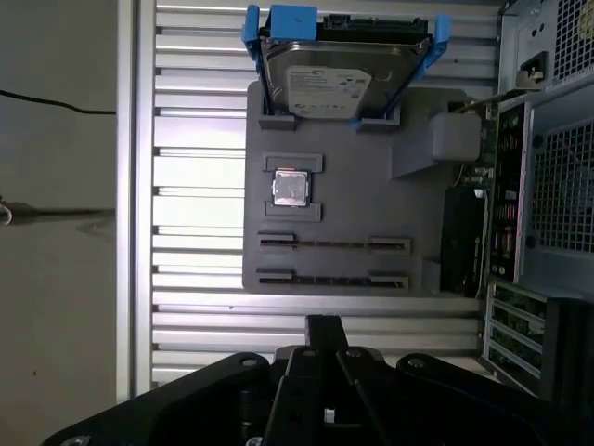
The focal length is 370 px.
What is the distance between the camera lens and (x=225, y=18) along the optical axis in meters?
0.36

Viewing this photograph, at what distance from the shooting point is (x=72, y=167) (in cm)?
116.0

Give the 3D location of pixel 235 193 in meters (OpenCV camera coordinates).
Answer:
(-0.063, -0.034, 0.368)

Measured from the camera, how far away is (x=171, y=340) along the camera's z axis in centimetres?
37.3

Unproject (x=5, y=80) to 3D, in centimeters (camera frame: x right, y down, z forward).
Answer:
(-91.7, -46.0, 113.8)

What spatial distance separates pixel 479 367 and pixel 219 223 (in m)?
0.30

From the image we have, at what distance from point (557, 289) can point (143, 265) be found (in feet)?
1.19

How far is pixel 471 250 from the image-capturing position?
29.7 centimetres

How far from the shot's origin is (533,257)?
0.975 ft

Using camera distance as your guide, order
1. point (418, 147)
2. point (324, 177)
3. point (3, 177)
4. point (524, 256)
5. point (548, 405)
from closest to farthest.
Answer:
point (548, 405) → point (418, 147) → point (524, 256) → point (324, 177) → point (3, 177)

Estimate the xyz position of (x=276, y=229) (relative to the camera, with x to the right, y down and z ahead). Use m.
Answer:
(-0.021, 0.002, 0.357)

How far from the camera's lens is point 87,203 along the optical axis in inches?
45.94

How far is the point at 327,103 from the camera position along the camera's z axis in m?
0.31

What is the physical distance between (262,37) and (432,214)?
0.776 ft

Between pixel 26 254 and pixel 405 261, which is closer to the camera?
pixel 405 261

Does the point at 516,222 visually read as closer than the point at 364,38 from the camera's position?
No

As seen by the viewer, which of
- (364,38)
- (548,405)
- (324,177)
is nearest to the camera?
(548,405)

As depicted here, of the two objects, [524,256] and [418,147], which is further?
[524,256]

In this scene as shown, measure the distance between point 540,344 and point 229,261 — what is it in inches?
11.00

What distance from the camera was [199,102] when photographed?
1.193 ft

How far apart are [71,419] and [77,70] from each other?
1142mm

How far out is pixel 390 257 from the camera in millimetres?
362

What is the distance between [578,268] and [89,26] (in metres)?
1.39
